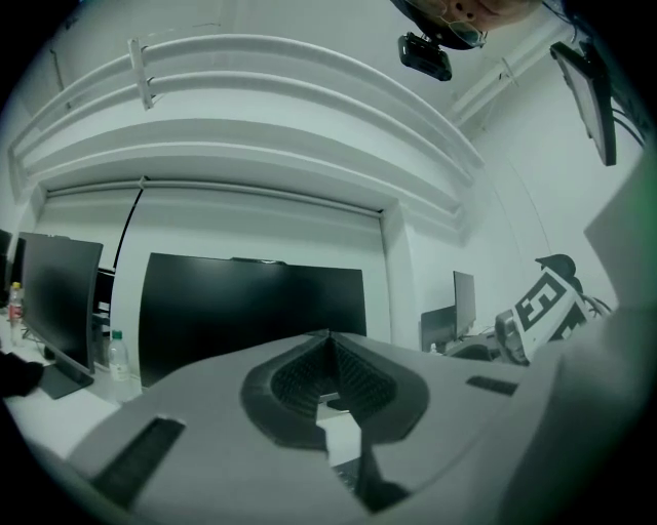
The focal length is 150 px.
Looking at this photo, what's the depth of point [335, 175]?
approx. 85.0 centimetres
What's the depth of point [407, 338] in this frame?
approx. 83.6 centimetres
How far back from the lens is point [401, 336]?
approx. 87.1 centimetres
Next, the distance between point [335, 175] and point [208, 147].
approx. 73.3 centimetres
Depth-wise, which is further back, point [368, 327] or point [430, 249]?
point [430, 249]
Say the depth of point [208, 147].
approx. 59.1 centimetres
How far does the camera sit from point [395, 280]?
approx. 99.3 centimetres
